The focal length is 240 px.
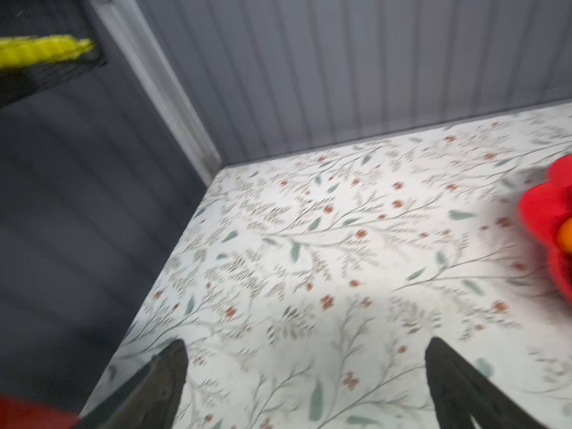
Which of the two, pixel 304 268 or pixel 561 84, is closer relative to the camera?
pixel 304 268

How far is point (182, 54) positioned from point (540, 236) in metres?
0.61

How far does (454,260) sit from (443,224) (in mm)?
53

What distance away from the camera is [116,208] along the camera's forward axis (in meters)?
0.42

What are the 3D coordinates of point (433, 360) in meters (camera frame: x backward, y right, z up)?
(-0.084, 0.055, -0.050)

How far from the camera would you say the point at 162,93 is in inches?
20.69

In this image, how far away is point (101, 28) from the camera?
0.43 metres

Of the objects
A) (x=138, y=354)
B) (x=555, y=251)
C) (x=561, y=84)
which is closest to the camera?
(x=555, y=251)

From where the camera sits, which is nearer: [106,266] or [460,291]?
[460,291]

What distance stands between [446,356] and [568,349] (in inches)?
8.62

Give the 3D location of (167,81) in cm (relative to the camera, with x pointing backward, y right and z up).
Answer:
(-52.2, -24.2, 25.9)

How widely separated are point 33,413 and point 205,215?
0.33 metres

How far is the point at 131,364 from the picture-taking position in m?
0.32

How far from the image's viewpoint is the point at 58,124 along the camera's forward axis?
0.36 m

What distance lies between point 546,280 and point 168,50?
2.194ft

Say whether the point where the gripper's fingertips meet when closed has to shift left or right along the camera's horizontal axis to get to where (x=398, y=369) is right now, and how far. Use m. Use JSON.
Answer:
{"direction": "right", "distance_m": 0.098}

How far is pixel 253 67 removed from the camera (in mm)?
483

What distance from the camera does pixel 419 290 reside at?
0.26 m

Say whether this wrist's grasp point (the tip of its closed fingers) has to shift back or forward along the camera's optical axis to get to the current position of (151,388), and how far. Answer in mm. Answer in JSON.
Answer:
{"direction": "back", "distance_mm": 17}

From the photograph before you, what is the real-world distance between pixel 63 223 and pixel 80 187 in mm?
54

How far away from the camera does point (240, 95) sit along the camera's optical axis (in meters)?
0.53

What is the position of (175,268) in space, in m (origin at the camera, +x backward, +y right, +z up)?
(-0.412, -0.179, -0.083)

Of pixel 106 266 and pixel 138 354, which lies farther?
pixel 106 266

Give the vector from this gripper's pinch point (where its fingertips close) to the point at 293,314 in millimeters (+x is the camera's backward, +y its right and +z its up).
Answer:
(-194, 3, -61)

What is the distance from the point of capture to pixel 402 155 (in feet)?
1.38

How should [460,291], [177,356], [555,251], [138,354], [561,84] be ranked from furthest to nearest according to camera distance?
[561,84]
[138,354]
[460,291]
[555,251]
[177,356]

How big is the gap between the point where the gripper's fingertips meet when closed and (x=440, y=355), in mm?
49
